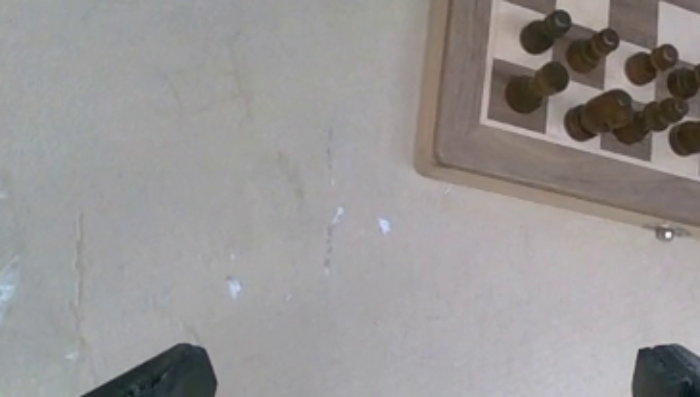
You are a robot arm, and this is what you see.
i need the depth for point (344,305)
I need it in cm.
35.8 centimeters

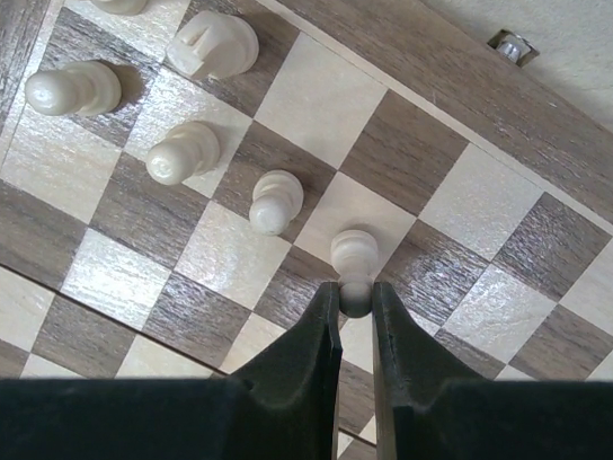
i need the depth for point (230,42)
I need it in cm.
11.9 centimeters

